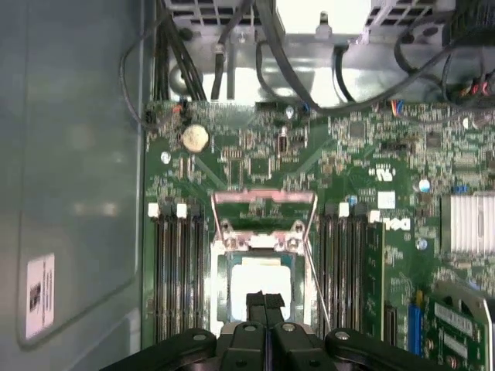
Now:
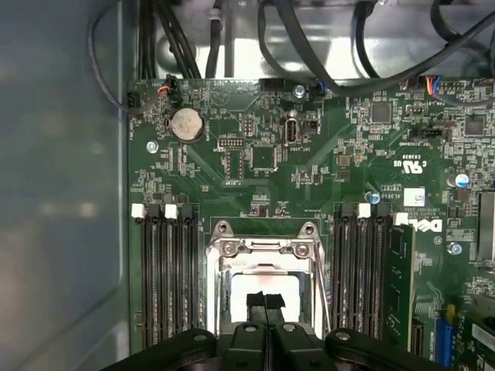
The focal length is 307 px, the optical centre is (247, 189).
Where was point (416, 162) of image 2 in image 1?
[387, 170]
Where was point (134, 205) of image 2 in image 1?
[150, 205]
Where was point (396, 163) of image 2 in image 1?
[370, 171]
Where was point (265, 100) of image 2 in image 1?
[261, 119]
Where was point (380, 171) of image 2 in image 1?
[358, 178]
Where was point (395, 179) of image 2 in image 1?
[370, 185]
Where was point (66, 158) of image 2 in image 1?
[102, 162]
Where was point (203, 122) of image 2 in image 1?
[209, 136]
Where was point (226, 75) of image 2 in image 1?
[228, 97]
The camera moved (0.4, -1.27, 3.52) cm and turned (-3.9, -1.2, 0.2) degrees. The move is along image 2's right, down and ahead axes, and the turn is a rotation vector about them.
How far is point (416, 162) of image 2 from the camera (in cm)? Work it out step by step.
In image 1: (387, 170)
Lens distortion: small
Without the rotation = (387, 170) rotated by (3.9, 1.2, -0.2) degrees = (396, 148)
Disparity in x = 396 - 416 = -20 px
Pixels from centre = 396 - 247 = 149 px
Depth = (focal length · move right - pixels from centre · move ahead) / disparity = (307 · 0.4 - 149 · 3.52) / (-20) = (122.8 - 524.48) / (-20) = -401.68 / (-20) = 20.1 cm
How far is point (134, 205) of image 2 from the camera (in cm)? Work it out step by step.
In image 1: (150, 205)
Lens distortion: small
Without the rotation = (150, 205) rotated by (3.9, 1.2, -0.2) degrees = (157, 184)
Disparity in x = 157 - 134 = 23 px
Pixels from centre = 157 - 247 = -90 px
Depth = (focal length · move right - pixels from centre · move ahead) / disparity = (307 · 0.4 - (-90) · 3.52) / 23 = (122.8 - (-316.8)) / 23 = 439.6 / 23 = 19.1 cm
